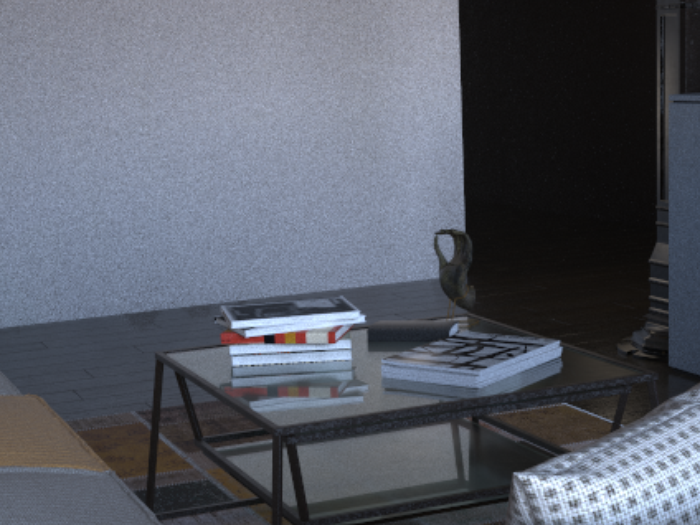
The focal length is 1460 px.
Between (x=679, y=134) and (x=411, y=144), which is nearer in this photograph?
(x=679, y=134)

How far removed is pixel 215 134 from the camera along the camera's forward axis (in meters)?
6.12

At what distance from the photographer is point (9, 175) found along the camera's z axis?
229 inches

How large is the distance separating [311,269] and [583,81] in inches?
109

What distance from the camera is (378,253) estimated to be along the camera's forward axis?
647 cm

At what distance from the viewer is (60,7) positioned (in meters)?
5.81

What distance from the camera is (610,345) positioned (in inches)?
195

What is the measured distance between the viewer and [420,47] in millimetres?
6431

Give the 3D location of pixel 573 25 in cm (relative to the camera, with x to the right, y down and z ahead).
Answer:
(127, -134, 847)

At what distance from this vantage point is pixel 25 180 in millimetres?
5834

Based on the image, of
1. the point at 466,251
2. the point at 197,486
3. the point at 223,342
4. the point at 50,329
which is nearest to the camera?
the point at 223,342

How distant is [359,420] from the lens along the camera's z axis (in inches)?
98.4

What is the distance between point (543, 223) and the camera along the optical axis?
27.4 feet

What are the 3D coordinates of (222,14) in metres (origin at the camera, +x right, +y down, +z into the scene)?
(-0.53, -1.01, 6.07)

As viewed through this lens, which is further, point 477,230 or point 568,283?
point 477,230

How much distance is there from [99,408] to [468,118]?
5762mm

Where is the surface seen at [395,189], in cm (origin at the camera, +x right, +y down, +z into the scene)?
(20, -32, 646)

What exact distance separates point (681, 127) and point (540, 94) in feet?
14.9

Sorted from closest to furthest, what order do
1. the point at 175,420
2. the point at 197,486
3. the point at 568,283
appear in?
the point at 197,486, the point at 175,420, the point at 568,283

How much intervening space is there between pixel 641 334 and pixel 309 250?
6.17ft

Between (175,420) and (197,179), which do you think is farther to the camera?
(197,179)

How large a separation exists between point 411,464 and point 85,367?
91.0 inches

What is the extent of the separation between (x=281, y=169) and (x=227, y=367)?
3.34 meters
